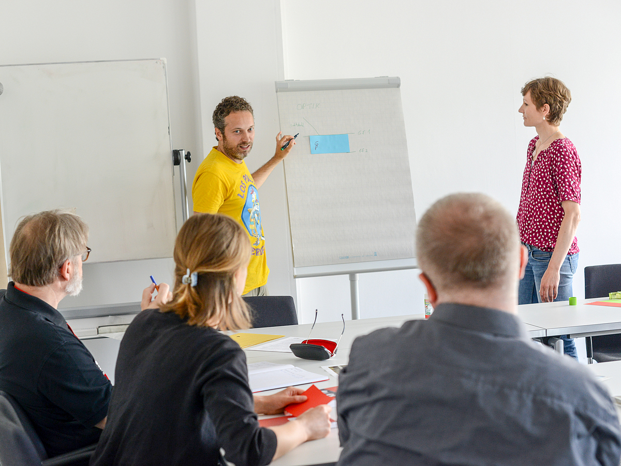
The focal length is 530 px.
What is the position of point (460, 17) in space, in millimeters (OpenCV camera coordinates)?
(1077, -1547, 3801)

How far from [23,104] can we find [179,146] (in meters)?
0.92

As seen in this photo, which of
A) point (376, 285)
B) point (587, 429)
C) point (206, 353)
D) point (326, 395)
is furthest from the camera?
point (376, 285)

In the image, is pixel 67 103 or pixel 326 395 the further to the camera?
pixel 67 103

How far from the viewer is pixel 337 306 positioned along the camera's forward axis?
12.1 feet

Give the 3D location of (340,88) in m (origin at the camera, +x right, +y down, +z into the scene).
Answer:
(0.19, -0.92, 3.36)

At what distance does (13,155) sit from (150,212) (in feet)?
2.77

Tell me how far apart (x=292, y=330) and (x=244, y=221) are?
0.82 meters

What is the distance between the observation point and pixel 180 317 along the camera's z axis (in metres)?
1.20

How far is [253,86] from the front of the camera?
3350 mm

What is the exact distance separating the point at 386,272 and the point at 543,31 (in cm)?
213

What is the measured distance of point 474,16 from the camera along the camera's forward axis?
382cm

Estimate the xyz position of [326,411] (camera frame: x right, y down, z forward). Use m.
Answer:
(0.04, 0.42, 1.24)

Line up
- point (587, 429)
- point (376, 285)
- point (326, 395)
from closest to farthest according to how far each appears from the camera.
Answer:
point (587, 429) → point (326, 395) → point (376, 285)

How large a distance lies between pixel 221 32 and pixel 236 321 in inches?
101

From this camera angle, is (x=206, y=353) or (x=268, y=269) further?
(x=268, y=269)

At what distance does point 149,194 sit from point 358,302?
1.53m

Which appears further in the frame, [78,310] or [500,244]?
[78,310]

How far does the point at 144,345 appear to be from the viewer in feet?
3.96

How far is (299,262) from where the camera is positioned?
3211 millimetres

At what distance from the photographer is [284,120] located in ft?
10.7

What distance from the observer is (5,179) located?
3113 mm

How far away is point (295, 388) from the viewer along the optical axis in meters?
1.41
